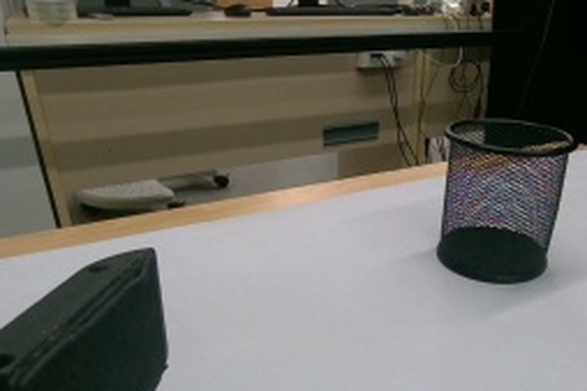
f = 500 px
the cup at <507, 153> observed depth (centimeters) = 31.4
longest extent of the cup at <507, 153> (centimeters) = 12.4
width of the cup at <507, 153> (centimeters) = 7.7
